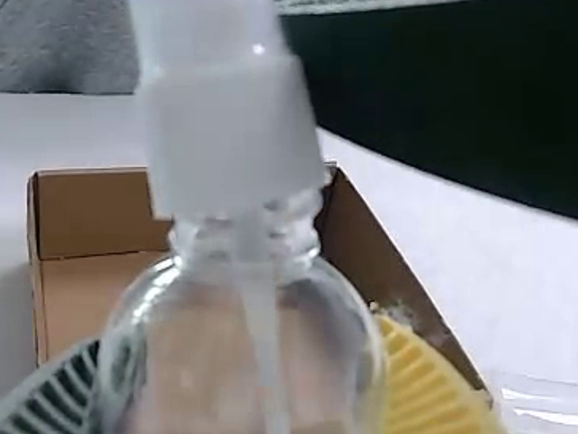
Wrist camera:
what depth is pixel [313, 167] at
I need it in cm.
12.6
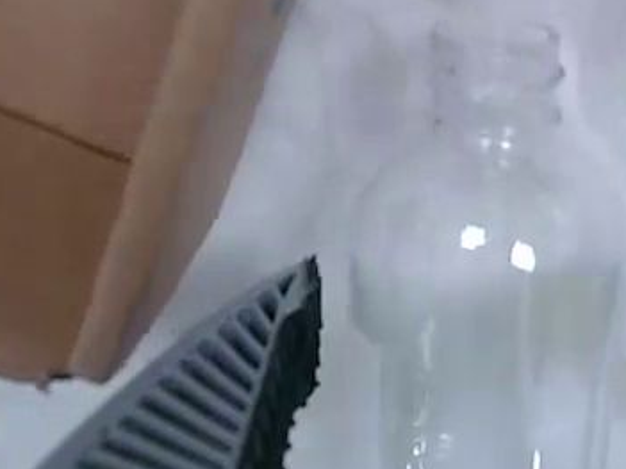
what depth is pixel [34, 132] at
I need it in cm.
15.1
